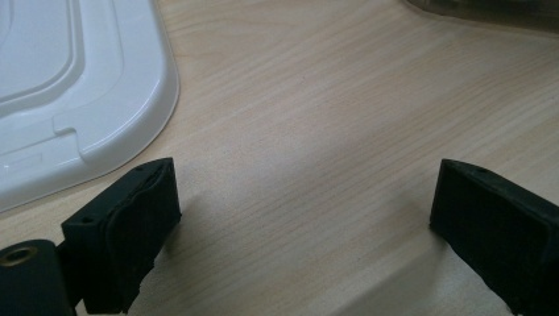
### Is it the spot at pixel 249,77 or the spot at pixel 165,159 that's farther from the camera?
The spot at pixel 249,77

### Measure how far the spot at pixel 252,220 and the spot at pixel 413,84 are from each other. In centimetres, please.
9.2 cm

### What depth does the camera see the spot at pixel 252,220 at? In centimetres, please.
10.1 cm

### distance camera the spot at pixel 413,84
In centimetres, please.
12.7 cm

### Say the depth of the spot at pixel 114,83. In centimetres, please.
11.7 cm

